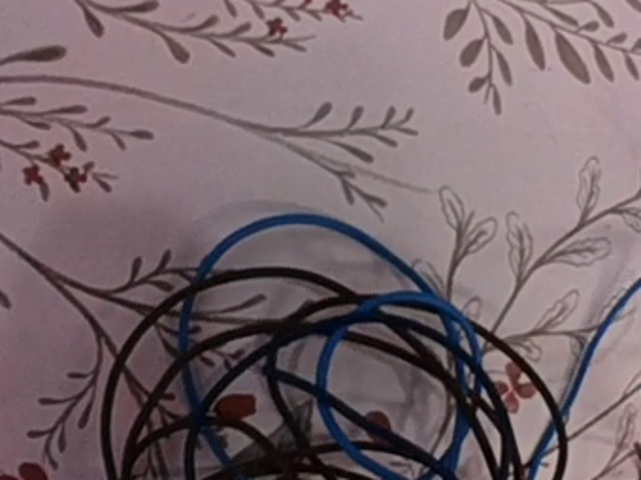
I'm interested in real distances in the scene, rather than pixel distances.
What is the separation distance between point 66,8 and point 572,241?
0.400ft

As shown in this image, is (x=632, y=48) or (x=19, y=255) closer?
(x=19, y=255)

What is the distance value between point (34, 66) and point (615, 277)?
0.455 ft

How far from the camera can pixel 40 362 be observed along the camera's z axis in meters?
0.12

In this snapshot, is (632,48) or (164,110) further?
(632,48)

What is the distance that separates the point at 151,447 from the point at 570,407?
97 millimetres

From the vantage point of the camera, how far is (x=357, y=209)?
0.13 meters

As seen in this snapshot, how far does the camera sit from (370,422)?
12.8 cm

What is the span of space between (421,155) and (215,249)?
0.153 feet

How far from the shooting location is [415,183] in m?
0.13

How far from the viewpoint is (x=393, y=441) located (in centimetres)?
12.8

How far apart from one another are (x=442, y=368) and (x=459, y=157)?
45 mm

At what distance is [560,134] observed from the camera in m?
0.14

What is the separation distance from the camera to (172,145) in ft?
0.40

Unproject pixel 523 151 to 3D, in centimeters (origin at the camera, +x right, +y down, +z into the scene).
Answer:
(4.5, -2.0, 13.8)

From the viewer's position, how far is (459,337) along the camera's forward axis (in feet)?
0.44

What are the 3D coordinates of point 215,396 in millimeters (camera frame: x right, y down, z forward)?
(-21, 31, 124)

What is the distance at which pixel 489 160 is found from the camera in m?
0.14

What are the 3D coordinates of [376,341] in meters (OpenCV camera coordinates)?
(0.011, 0.021, 0.130)

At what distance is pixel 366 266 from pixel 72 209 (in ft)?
0.20
